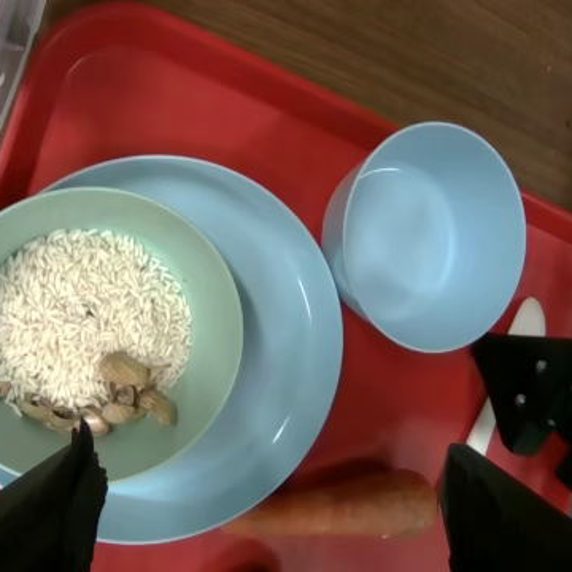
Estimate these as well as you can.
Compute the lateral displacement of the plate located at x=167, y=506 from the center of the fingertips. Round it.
left: 2 in
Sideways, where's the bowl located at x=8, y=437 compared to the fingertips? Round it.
left: 4 in
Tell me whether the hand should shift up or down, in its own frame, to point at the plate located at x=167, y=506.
down
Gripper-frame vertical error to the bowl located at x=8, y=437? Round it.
down: 3 in
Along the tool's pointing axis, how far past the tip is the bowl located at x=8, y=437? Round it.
approx. 3 in
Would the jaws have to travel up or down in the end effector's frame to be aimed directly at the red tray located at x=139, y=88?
up
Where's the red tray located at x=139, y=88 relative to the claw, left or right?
left
